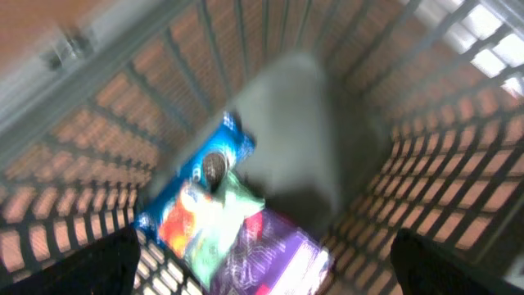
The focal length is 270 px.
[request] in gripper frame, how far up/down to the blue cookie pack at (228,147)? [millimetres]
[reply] 88 mm down
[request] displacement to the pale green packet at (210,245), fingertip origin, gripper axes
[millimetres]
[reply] 67 mm left; 184 mm down; 174 mm forward
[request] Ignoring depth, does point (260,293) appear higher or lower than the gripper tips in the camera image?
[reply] Lower
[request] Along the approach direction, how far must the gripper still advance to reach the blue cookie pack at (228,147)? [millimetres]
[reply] 258 mm
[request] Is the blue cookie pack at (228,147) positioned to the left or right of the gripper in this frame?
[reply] Left
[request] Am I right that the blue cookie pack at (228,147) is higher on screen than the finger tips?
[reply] Yes
